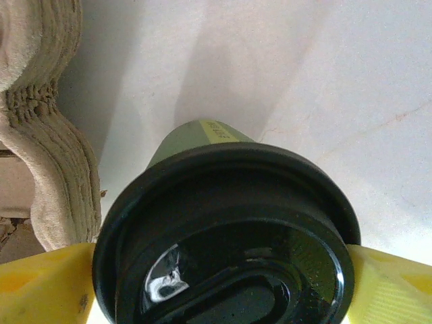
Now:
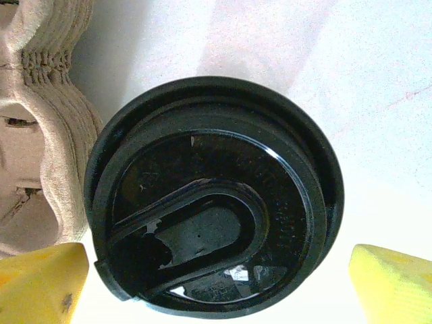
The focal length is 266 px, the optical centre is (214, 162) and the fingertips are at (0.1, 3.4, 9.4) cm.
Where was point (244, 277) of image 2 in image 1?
out of view
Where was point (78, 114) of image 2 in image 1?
[69, 149]
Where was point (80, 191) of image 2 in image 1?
[74, 229]
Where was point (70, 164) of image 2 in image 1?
[64, 206]
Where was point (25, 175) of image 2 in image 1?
[11, 204]
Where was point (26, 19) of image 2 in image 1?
[11, 61]
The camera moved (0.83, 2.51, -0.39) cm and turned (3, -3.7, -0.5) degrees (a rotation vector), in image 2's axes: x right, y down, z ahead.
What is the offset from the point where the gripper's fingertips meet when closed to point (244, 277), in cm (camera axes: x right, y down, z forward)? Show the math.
Same point in image 1: out of view, so can't triangulate
Estimated depth ≈ 8.6 cm
Right of the camera = (x - centre x) * depth / focal length = (244 - 214) * 8.6 / 266 = 1.0 cm
Down from the camera = (y - centre y) * depth / focal length = (277 - 162) * 8.6 / 266 = 3.7 cm
From the fingertips = (right, down, depth) - fingertips = (1.0, 3.7, 8.6) - (0.1, 3.4, 9.4) = (0.9, 0.3, -0.8) cm
Between the fingers? yes
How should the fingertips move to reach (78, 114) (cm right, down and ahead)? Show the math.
Same point in image 1: (69, 149)
Lens distortion: small
Corrected for the turn = (69, 149) rotated by (-3, 3.7, 0.5) degrees = (91, 162)
Parallax in y = 162 - 114 = 48 px
Pixels from centre = 162 - 162 = 0 px
Depth = (focal length * move down - pixels from centre * move ahead) / parallax = (266 * 2.51 - 0 * (-0.39)) / 48 = (667.66 - 0) / 48 = 667.66 / 48 = 13.9 cm
Right of the camera = (x - centre x) * depth / focal length = (78 - 214) * 13.9 / 266 = -7.1 cm
Down from the camera = (y - centre y) * depth / focal length = (114 - 162) * 13.9 / 266 = -2.5 cm
From the fingertips = (right, down, depth) - fingertips = (-7.1, -2.5, 13.9) - (0.1, 3.4, 9.4) = (-7.2, -5.9, 4.5) cm
Between the fingers? no
